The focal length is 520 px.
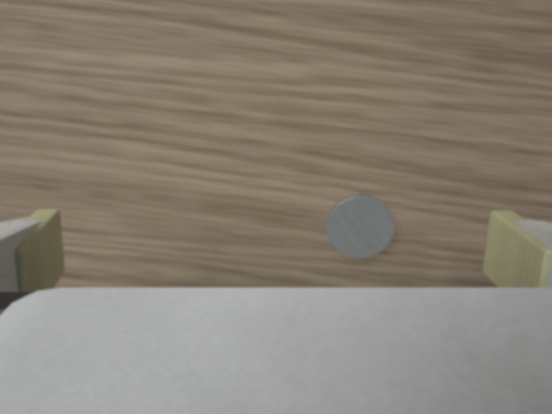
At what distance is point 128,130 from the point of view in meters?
0.16

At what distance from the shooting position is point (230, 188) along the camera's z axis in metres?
0.17

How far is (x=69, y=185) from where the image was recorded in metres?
0.17

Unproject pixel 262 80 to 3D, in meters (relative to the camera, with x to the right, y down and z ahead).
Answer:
(-0.004, -0.039, 0.156)

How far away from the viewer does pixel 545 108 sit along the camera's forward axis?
16.2cm

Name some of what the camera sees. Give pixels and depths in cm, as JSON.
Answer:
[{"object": "coin", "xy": [359, 225], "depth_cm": 17.2}]

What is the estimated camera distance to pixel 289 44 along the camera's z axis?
15.2 cm

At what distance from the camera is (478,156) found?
16.7 cm

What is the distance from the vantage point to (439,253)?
0.585 ft

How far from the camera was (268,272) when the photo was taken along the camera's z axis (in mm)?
179
